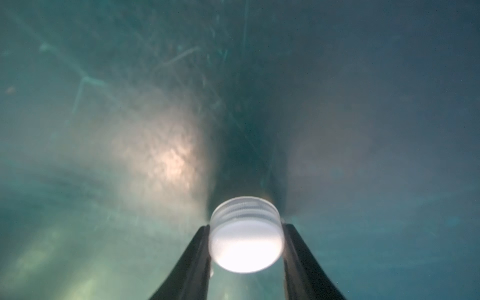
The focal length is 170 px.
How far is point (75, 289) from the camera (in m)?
0.12
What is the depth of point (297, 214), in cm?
9.9
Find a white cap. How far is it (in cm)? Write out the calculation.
Location: (245, 240)
Edges: (209, 234), (283, 234)
Span in pixels = 283 − 209 = 74 px
True span ≈ 3.5 cm
Distance from the camera = focal length × true span / span in pixels = 170 × 3.5 / 74 = 8.0 cm
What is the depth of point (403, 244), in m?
0.12
